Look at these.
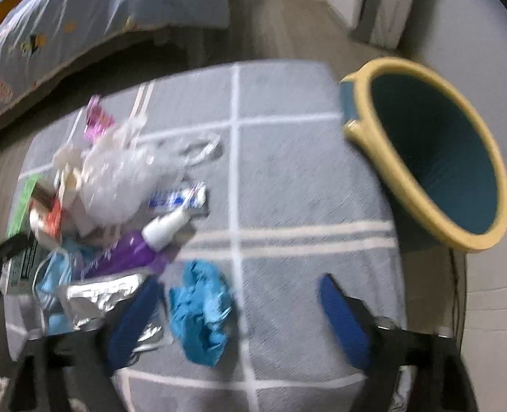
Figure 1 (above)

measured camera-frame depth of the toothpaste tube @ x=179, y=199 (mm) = 189
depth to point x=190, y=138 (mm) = 223
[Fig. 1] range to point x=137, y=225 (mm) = 192
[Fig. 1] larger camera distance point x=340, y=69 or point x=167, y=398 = point x=340, y=69
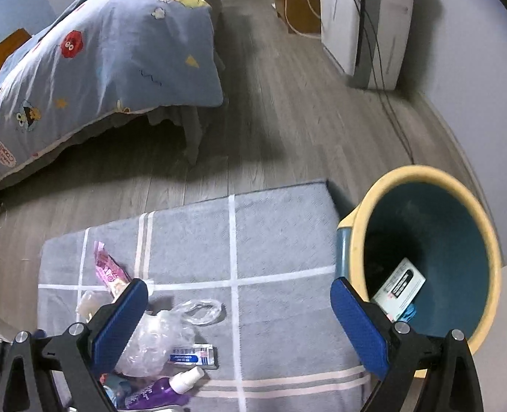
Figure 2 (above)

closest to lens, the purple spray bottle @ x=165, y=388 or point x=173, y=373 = purple spray bottle @ x=165, y=388
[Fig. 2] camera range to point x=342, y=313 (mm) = 93
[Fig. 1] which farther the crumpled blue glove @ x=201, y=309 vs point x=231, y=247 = point x=231, y=247
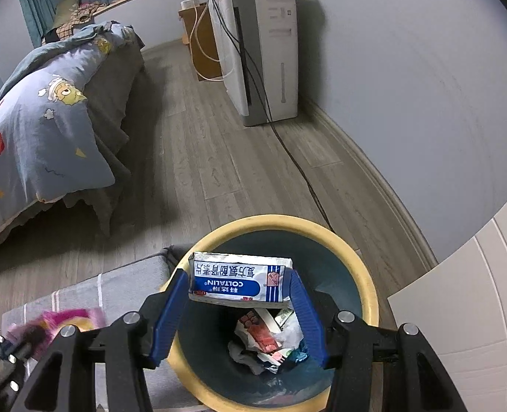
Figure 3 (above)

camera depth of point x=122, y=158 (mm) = 859
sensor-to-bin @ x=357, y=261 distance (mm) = 259
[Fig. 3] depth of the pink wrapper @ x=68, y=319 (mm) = 251
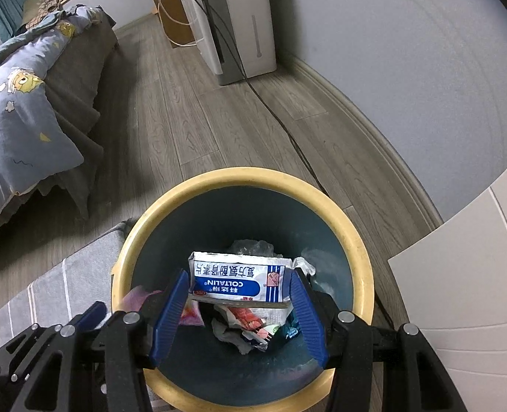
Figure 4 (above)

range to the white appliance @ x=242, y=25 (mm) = 576
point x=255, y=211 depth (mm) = 287
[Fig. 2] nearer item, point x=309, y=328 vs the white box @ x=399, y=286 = point x=309, y=328
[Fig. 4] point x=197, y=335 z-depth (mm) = 318
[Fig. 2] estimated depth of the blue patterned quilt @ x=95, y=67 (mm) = 369
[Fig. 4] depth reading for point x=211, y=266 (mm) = 119
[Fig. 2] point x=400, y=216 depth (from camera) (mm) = 313
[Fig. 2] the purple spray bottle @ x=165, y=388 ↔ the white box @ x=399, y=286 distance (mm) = 408
